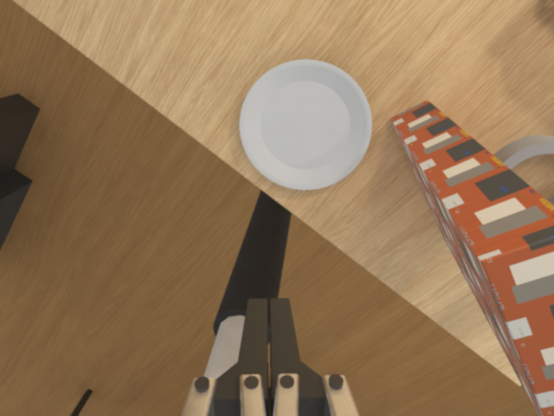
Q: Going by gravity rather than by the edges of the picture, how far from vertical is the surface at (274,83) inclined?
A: 61°
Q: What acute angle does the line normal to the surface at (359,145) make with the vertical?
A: 29°
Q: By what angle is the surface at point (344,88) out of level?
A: 29°
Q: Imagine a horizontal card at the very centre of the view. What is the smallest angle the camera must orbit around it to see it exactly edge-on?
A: 61°
